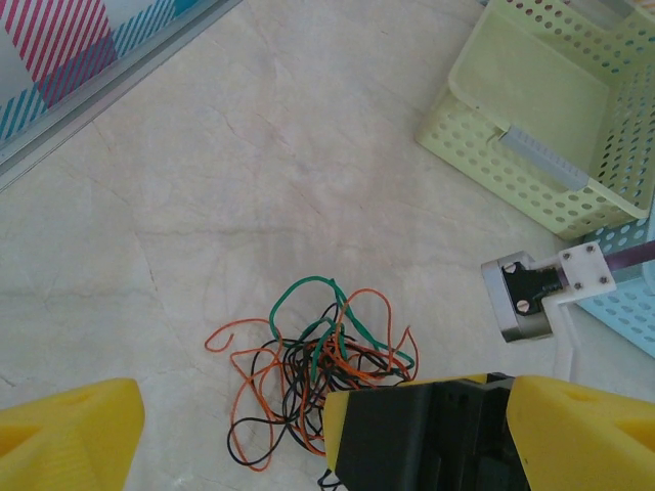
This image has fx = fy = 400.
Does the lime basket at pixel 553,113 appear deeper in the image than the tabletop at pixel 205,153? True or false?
true

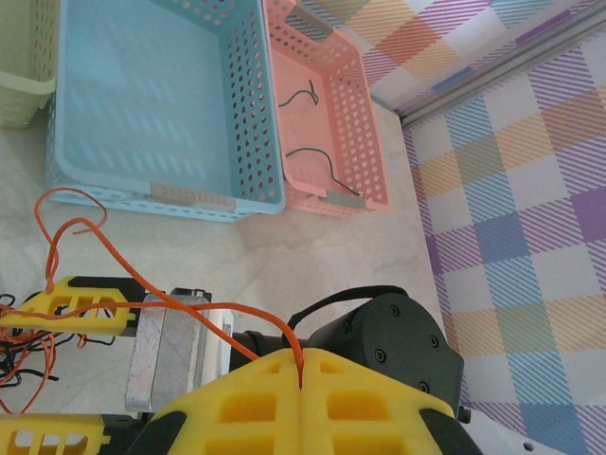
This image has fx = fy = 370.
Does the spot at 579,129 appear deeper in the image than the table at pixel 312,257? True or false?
true

